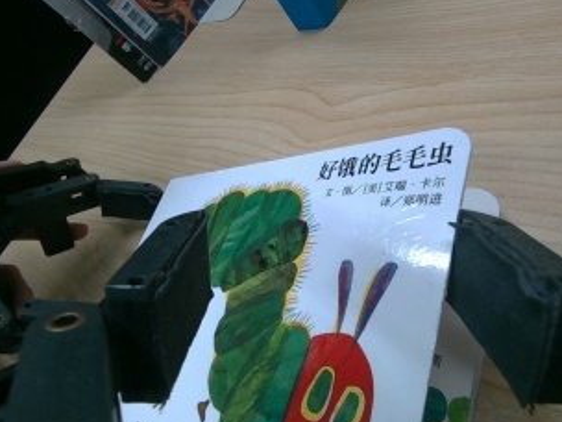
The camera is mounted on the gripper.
Out of pixel (337, 306) and pixel (446, 41), which is closer in? Answer in JSON.
Answer:
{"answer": "pixel (337, 306)"}
Out of pixel (93, 106) and pixel (259, 158), which is closer in? Answer in JSON.
Answer:
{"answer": "pixel (259, 158)"}
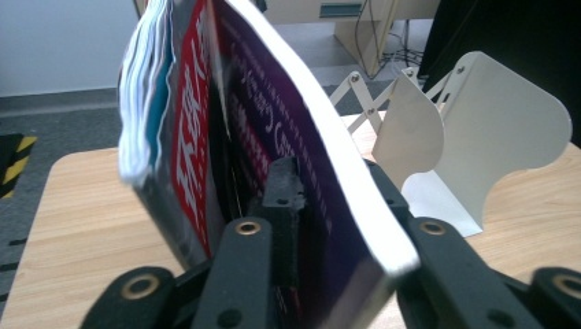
Out of pixel (125, 44) and pixel (63, 236), which is closer in? Answer in JSON.
Answer:
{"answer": "pixel (63, 236)"}
Out of pixel (19, 70) and pixel (441, 236), which is closer in? Answer in JSON.
Answer:
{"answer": "pixel (441, 236)"}
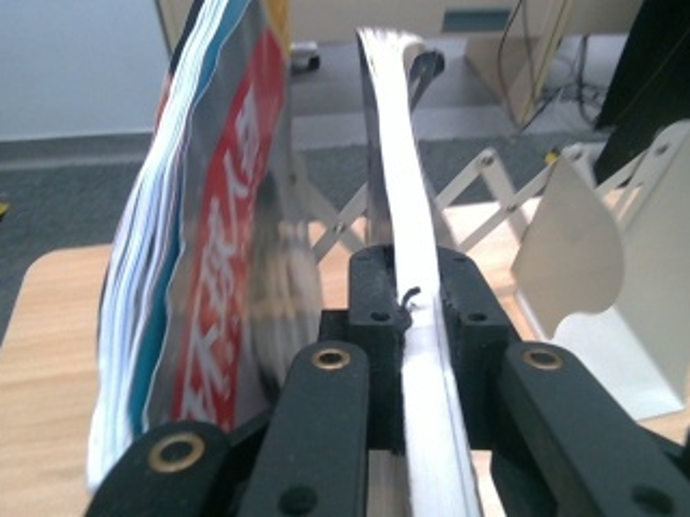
Out of pixel (3, 287) and pixel (456, 220), which is closer in? Answer in JSON.
Answer:
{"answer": "pixel (456, 220)"}
Out of pixel (83, 481) and pixel (145, 102), which is closer in? Answer in JSON.
Answer:
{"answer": "pixel (83, 481)"}
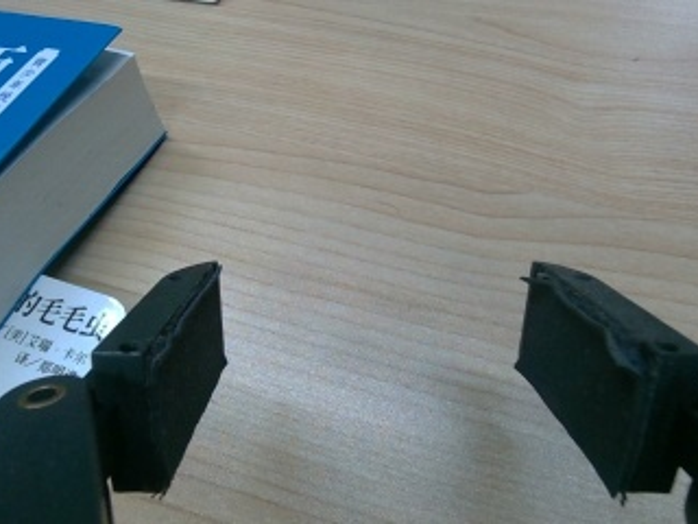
Out of pixel (291, 77) and pixel (155, 274), which is closer in? Answer in JSON.
Answer:
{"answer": "pixel (155, 274)"}
Out of pixel (247, 247) and pixel (328, 383), which is closer in? Answer in JSON.
Answer:
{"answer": "pixel (328, 383)"}
